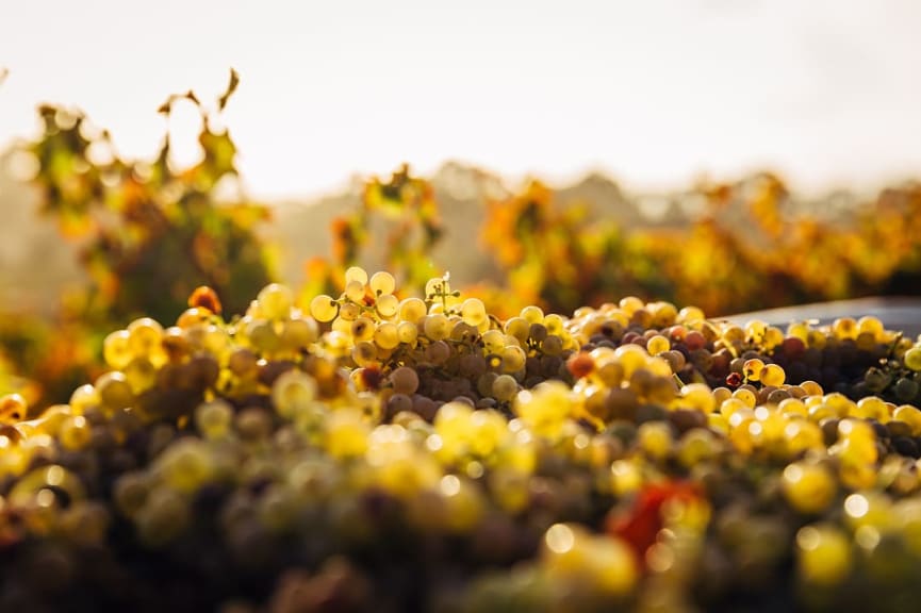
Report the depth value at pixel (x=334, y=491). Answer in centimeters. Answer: 32.6
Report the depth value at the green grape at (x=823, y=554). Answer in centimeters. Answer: 31.0
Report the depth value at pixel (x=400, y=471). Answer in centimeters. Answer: 32.2
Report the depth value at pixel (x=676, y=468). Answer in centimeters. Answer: 37.6
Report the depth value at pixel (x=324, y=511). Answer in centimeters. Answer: 32.2
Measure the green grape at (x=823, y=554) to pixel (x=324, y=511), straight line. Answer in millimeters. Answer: 118
